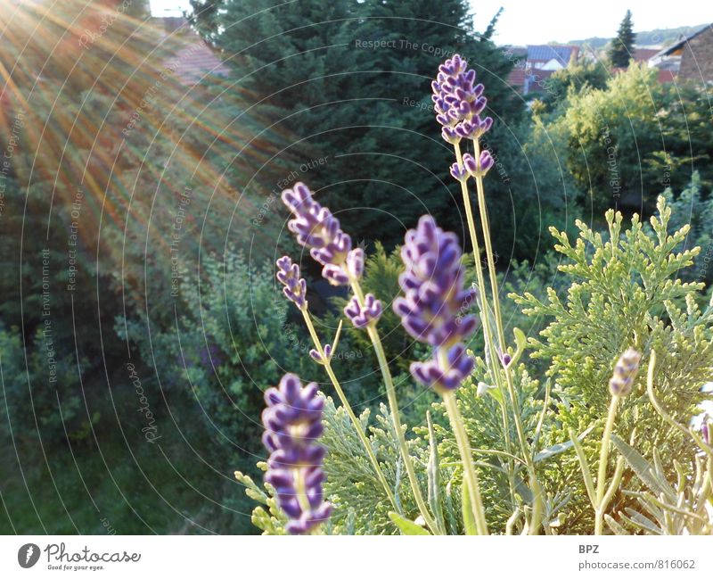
Taking its longest dimension, the purple lavender flower spike at pixel x=437, y=304 measures about 5.0 cm.
Width-wise, the purple lavender flower spike at pixel x=437, y=304 comes in at 2.3 cm.
The purple lavender flower spike at pixel x=437, y=304 is at a depth of 26.1 cm.
